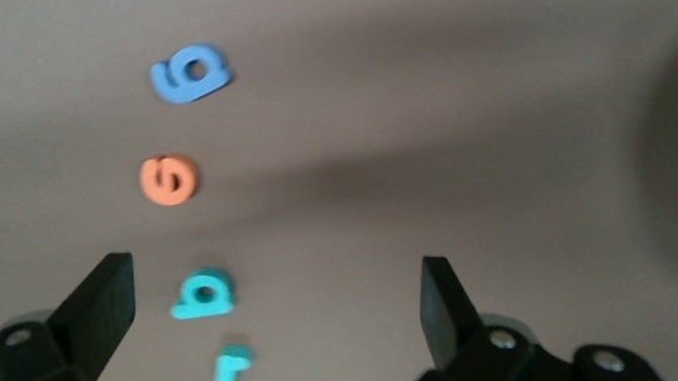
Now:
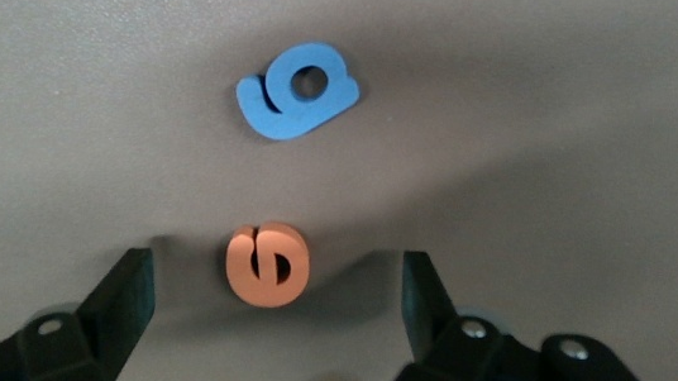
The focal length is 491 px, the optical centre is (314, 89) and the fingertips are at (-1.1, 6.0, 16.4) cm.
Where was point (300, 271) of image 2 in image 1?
[188, 185]
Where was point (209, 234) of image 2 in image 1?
[132, 157]
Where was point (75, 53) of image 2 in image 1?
[53, 37]
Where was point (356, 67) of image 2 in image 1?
[228, 62]
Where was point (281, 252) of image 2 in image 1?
[176, 172]
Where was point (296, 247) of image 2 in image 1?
[186, 170]
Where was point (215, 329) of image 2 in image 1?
[132, 216]
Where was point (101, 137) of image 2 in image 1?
[67, 91]
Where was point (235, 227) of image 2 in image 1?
[150, 154]
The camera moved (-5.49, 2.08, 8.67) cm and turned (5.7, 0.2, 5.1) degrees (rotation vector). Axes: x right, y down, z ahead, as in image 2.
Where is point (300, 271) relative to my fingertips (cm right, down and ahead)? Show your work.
In image 1: (188, 185)
Lens distortion: small
Corrected for the turn = (188, 185) rotated by (-5.7, -0.2, -5.1) degrees = (194, 248)
Parallax in x = 194 − 300 = -106 px
Pixels from centre = 194 − 314 = -120 px
Depth = (focal length × move right − pixels from centre × move ahead) ÷ parallax = (491 × (-5.49) − (-120) × 8.67) ÷ (-106) = (-2695.59 − (-1040.4)) ÷ (-106) = -1655.19 ÷ (-106) = 15.6 cm
Right of the camera = (x − centre x) × depth ÷ focal length = (300 − 314) × 15.6 ÷ 491 = -0.4 cm
Down from the camera = (y − centre y) × depth ÷ focal length = (271 − 89) × 15.6 ÷ 491 = 5.8 cm
From the fingertips = (right, down, depth) − fingertips = (-0.4, 5.8, 15.6) − (-1.1, 6.0, 16.4) = (0.7, -0.2, -0.8) cm
Between the fingers? yes
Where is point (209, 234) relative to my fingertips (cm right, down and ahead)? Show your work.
In image 1: (132, 157)
Lens distortion: small
Corrected for the turn = (132, 157) rotated by (-5.7, -0.2, -5.1) degrees = (135, 224)
Parallax in x = 135 − 209 = -74 px
Pixels from centre = 135 − 314 = -179 px
Depth = (focal length × move right − pixels from centre × move ahead) ÷ parallax = (491 × (-5.49) − (-179) × 8.67) ÷ (-74) = (-2695.59 − (-1551.93)) ÷ (-74) = -1143.66 ÷ (-74) = 15.5 cm
Right of the camera = (x − centre x) × depth ÷ focal length = (209 − 314) × 15.5 ÷ 491 = -3.3 cm
Down from the camera = (y − centre y) × depth ÷ focal length = (234 − 89) × 15.5 ÷ 491 = 4.6 cm
From the fingertips = (right, down, depth) − fingertips = (-3.3, 4.6, 15.5) − (-1.1, 6.0, 16.4) = (-2.2, -1.4, -0.9) cm
Between the fingers? maybe
